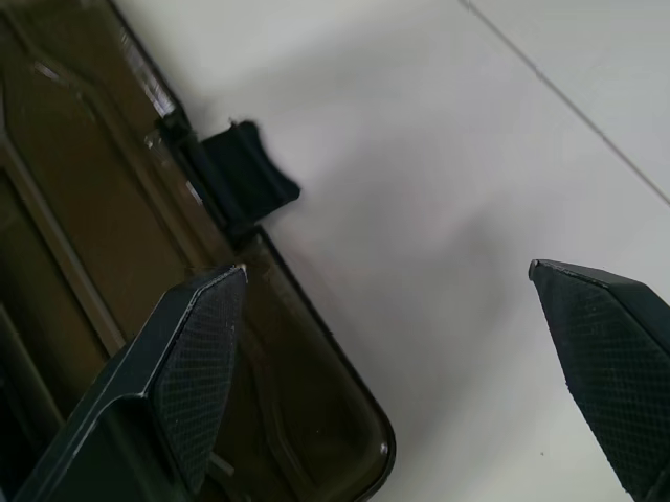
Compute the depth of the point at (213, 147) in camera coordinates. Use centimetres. approx. 13.9 centimetres
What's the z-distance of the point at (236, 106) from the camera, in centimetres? approx. 14.4 centimetres
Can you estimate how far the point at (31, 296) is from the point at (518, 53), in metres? approx. 0.200 metres
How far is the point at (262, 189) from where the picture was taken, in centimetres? approx. 13.8 centimetres
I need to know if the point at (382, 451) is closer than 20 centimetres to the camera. yes
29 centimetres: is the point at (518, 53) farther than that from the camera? no
